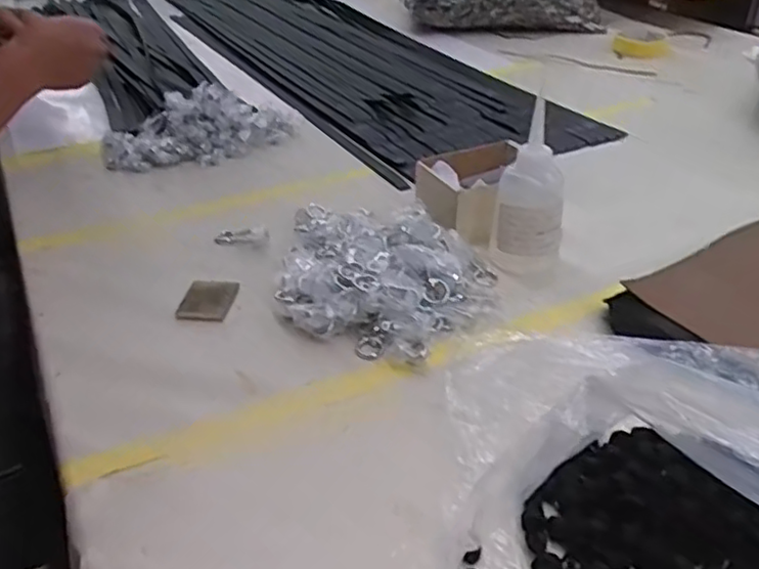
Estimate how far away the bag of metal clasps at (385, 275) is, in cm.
61.1
